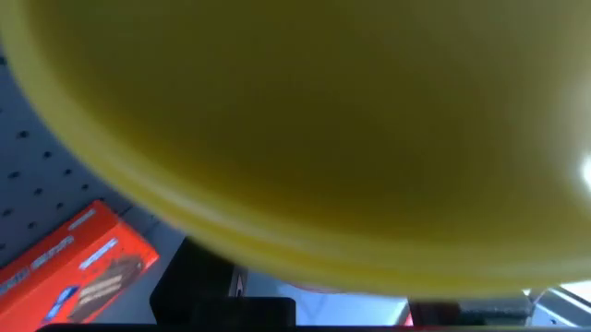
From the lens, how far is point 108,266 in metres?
0.293

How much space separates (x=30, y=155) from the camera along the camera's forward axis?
0.744 ft

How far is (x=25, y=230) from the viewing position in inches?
10.04

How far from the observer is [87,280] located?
279 millimetres

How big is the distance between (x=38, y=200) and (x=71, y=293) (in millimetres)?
91

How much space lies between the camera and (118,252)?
0.292 metres

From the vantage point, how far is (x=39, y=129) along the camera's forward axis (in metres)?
0.222

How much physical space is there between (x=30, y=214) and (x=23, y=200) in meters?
0.016

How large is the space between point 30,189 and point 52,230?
51 millimetres

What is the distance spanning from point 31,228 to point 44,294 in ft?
0.188

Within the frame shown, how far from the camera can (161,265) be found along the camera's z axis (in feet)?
1.144

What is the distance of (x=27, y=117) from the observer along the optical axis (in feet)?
0.696

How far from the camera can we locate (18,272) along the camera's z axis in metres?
0.248

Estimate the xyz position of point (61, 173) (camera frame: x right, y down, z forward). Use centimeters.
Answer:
(-19.7, 0.3, 25.3)

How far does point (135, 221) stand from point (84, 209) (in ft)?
0.233

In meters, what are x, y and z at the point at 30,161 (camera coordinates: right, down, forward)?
(-0.202, -0.006, 0.230)

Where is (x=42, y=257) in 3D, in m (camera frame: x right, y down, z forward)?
(-0.215, 0.074, 0.254)

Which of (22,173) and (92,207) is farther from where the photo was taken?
(92,207)

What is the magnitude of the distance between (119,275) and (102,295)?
25 mm
